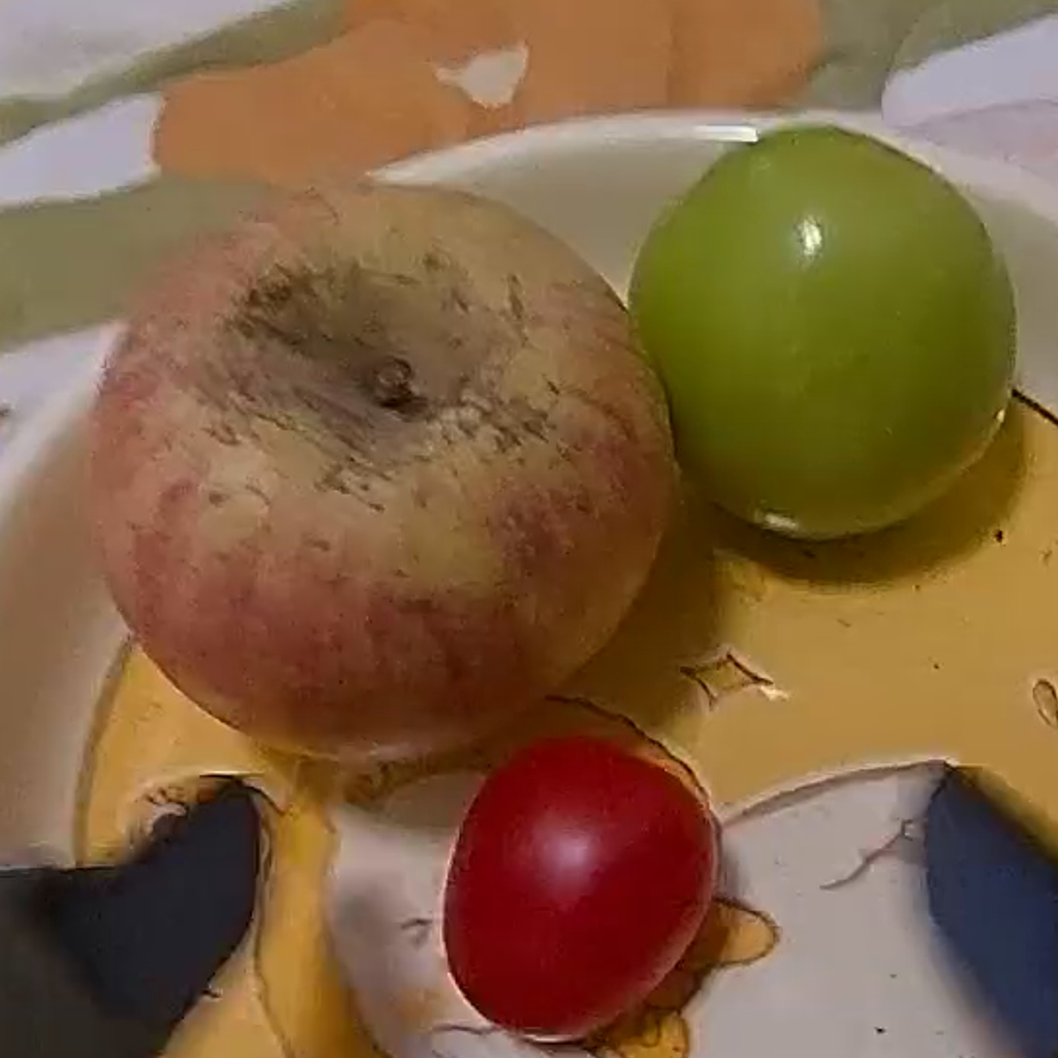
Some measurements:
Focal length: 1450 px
<question>which is smaller irl, the red tomato @ [580, 872] or the red apple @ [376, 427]
A: the red tomato
B: the red apple</question>
<answer>A</answer>
<question>If the robot picked up the red apple and carried it over to the red tomato @ [580, 872], would it move up or down in the image?
A: down
B: up</question>
<answer>A</answer>
<question>The red tomato @ [580, 872] is the target. Which way does the red apple have to move in the image to reach it, right or left?
A: right
B: left</question>
<answer>A</answer>
